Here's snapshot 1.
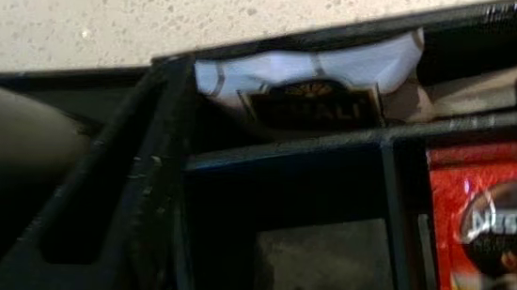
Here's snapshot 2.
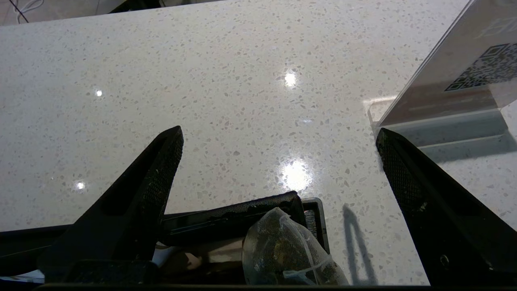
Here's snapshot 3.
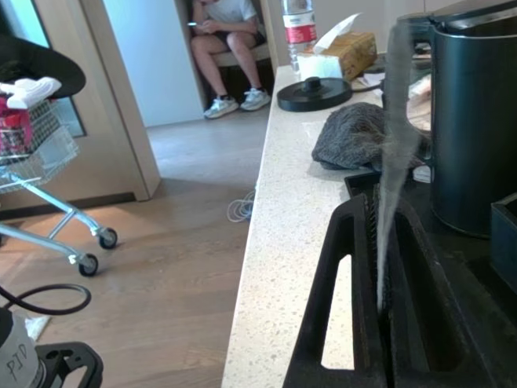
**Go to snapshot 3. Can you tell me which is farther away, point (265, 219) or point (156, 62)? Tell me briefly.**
Out of point (265, 219) and point (156, 62), the one further from the camera is point (156, 62).

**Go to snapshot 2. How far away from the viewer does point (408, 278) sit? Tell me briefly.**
Looking through the camera, point (408, 278) is about 19.3 centimetres away.

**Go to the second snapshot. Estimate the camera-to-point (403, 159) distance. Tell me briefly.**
Point (403, 159) lies at roughly 10.0 centimetres from the camera.

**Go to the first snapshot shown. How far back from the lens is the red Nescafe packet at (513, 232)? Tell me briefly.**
Measured from the camera, the red Nescafe packet at (513, 232) is 22.2 centimetres away.

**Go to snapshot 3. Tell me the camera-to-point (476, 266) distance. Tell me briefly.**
Point (476, 266) has a depth from the camera of 41.3 centimetres.

